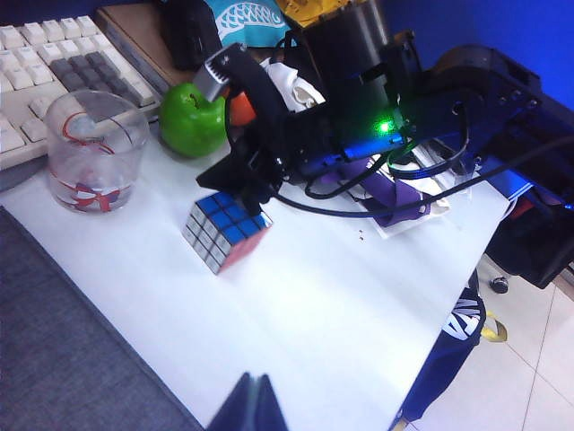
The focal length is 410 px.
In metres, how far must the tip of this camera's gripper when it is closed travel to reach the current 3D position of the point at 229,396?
0.282

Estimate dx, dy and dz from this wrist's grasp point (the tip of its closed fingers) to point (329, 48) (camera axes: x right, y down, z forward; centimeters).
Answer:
(3.3, -15.4, 18.8)

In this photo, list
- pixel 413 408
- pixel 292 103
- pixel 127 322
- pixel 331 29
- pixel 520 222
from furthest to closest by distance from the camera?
pixel 520 222 > pixel 413 408 > pixel 292 103 > pixel 127 322 > pixel 331 29

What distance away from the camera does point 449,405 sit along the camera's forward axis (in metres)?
1.326

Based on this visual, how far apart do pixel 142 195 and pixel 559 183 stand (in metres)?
0.371

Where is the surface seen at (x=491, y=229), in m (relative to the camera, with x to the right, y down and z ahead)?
(0.328, 0.021, 0.680)

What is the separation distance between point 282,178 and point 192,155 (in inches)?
6.35

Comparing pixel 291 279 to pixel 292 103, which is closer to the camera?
pixel 291 279

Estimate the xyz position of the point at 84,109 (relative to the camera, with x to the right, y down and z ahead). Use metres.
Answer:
(-0.190, -0.097, 0.372)

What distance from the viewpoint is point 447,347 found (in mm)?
987

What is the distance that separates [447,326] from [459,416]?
0.541 m

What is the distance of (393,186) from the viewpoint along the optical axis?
54.0 cm

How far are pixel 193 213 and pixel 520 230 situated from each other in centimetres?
126.9

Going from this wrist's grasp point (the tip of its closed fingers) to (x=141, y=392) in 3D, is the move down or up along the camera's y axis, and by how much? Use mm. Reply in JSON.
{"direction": "down", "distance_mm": 93}

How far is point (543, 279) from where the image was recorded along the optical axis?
1.335 meters

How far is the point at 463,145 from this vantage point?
10.87 inches

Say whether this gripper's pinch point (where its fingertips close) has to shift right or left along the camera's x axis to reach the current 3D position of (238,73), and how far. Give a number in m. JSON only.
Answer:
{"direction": "left", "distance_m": 0.036}

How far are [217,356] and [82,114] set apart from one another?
0.825 feet

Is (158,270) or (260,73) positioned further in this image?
(158,270)

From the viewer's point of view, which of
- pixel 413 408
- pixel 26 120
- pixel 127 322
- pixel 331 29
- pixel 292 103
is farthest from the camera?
pixel 413 408

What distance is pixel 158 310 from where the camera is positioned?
0.365m

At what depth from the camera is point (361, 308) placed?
46.7 cm

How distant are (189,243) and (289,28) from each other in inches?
16.52

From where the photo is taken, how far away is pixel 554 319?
1855 millimetres

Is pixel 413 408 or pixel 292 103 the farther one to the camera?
pixel 413 408

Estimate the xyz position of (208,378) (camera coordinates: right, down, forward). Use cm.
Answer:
(-7.4, 13.9, 35.1)

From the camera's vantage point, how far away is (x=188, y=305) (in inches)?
14.97
